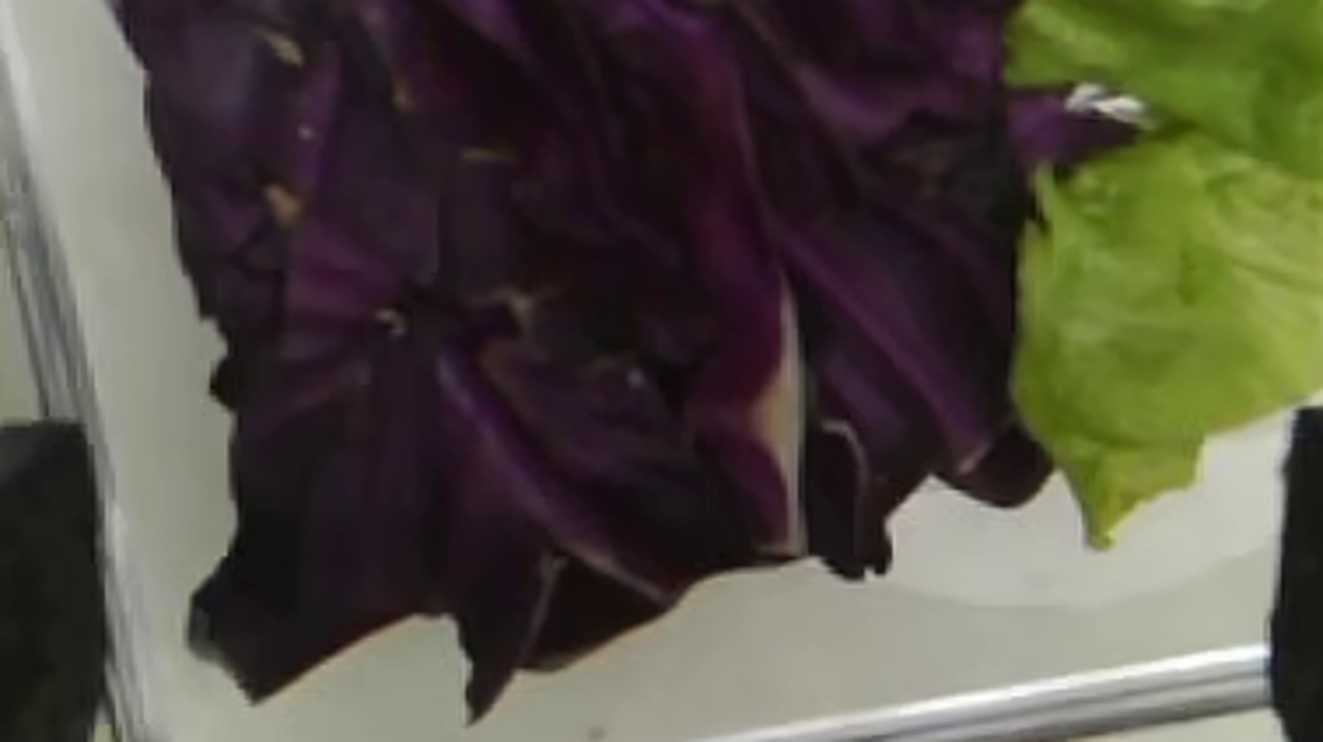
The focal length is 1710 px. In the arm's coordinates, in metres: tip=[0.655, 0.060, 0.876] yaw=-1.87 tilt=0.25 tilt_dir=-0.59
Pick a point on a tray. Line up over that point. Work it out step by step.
Tray: at (796, 677)
Where the gripper would land: (641, 324)
Error right in the image ≈ 0.019 m
Error up in the image ≈ -0.049 m
Image right, in the arm's axes = (cos(yaw), sin(yaw)) = (cos(-1.87), sin(-1.87)) = (-0.295, -0.956)
Image up, in the arm's axes = (-sin(yaw), cos(yaw)) = (0.956, -0.295)
Move = error right × image right + error up × image up = 0.019 × (-0.295, -0.956) + (-0.049) × (0.956, -0.295) = (-0.052, -0.004) m
Goal = tip + move = (0.655, 0.060) + (-0.052, -0.004) = (0.603, 0.056) m
Length of the move = √((-0.052)² + (-0.004)²) = 0.052 m
Lined up before moving (within 0.02 m)? 0.052 ≥ 0.02, so no
